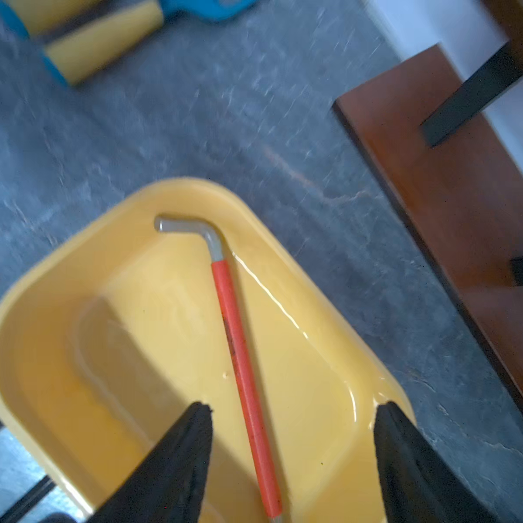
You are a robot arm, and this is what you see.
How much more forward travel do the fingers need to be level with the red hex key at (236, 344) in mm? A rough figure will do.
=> approximately 102 mm
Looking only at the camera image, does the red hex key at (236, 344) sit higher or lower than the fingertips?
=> higher
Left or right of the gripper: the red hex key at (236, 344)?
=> left
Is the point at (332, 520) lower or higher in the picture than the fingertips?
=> lower
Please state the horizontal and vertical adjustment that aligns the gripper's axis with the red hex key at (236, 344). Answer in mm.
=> 39 mm to the left / 61 mm down
